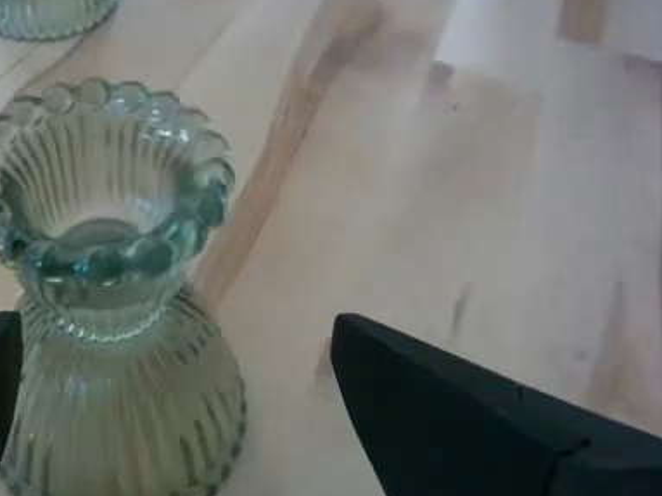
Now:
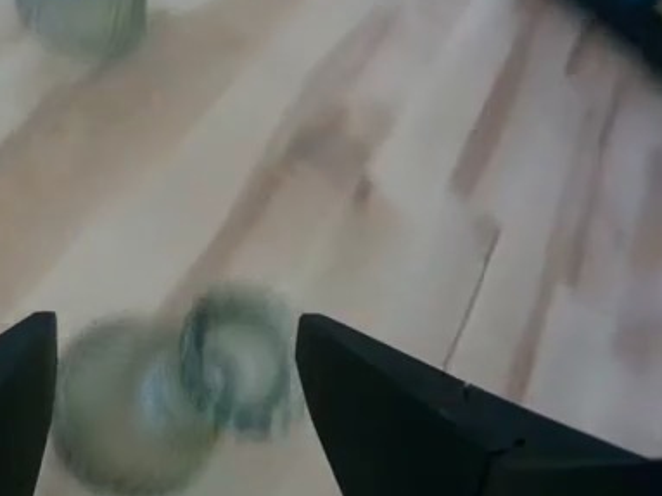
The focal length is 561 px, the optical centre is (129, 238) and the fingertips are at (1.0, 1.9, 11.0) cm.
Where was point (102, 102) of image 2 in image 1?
[84, 73]
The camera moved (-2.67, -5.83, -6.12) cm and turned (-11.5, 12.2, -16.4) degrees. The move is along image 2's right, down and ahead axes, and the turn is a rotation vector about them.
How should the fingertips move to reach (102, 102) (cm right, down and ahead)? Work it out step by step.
Match in image 1: (84, 73)
Lens distortion: small
Without the rotation = (84, 73) rotated by (11.5, -12.2, 16.4) degrees = (25, -91)
Disparity in y = -91 − 102 = -193 px
Pixels from centre = -91 − 238 = -329 px
Depth = (focal length × move down − pixels from centre × move ahead) / disparity = (561 × (-5.83) − (-329) × (-6.12)) / (-193) = (-3270.63 − 2013.48) / (-193) = -5284.11 / (-193) = 27.4 cm
Right of the camera = (x − centre x) × depth / focal length = (102 − 129) × 27.4 / 561 = -1.3 cm
Down from the camera = (y − centre y) × depth / focal length = (102 − 238) × 27.4 / 561 = -6.6 cm
From the fingertips = (right, down, depth) − fingertips = (-1.3, -6.6, 27.4) − (1.0, 1.9, 11.0) = (-2.3, -8.5, 16.4) cm
Between the fingers? no
